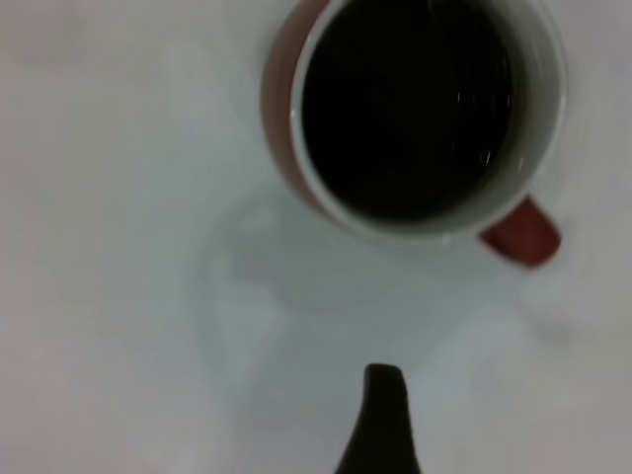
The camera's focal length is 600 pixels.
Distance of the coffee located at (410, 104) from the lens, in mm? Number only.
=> 264
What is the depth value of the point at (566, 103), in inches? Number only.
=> 11.3
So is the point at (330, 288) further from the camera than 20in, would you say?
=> no
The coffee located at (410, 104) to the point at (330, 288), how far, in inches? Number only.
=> 3.9
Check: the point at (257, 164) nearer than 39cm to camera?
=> yes
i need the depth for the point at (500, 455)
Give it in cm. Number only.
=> 33.7
